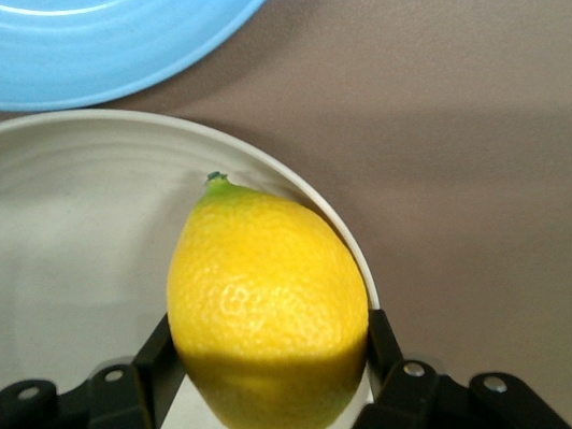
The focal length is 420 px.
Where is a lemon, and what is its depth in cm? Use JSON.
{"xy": [269, 299], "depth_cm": 11.6}
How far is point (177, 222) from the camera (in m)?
0.167
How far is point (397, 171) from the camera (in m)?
0.173
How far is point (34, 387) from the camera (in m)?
0.104
